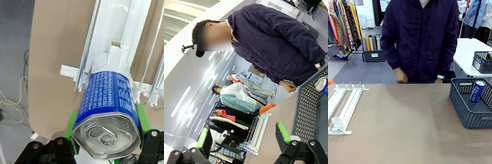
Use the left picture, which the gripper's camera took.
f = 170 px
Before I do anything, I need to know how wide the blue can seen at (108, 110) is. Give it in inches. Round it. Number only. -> 2
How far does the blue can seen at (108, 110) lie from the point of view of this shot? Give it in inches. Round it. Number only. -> 4
